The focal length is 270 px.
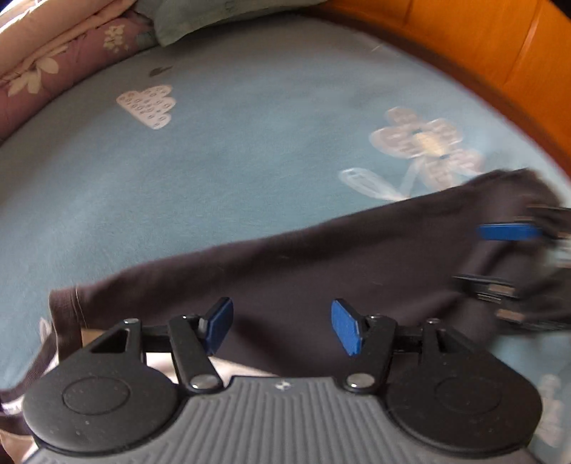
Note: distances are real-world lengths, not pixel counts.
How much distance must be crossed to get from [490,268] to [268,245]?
8.13 inches

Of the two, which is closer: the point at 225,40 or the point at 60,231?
the point at 60,231

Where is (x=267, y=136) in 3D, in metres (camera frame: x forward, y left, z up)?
(0.263, 0.015, 0.106)

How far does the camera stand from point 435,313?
0.528 feet

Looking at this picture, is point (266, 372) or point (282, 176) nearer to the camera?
point (266, 372)

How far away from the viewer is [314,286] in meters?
0.183

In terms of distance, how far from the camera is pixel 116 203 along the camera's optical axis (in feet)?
0.695

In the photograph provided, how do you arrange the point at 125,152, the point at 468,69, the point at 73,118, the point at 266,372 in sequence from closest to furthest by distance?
the point at 266,372
the point at 125,152
the point at 73,118
the point at 468,69

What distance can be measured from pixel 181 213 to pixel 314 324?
0.137m

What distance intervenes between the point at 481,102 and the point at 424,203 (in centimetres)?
42.0

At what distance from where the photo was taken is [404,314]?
0.527ft

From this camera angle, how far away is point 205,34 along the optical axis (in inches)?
16.34

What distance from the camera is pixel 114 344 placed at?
2.94 inches

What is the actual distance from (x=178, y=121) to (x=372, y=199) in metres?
0.229

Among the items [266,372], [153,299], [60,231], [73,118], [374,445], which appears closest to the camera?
[374,445]

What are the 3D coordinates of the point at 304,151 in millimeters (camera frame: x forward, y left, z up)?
(257, -23, 87)

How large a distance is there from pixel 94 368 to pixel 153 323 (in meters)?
0.112

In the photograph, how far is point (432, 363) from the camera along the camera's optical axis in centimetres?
6.2

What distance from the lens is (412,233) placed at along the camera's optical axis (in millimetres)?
208

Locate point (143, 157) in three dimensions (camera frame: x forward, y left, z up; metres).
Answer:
(0.241, 0.143, 0.084)

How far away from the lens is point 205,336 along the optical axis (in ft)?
0.304

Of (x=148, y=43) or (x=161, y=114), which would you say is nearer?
(x=161, y=114)

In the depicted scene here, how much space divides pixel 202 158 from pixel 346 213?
14.4 cm
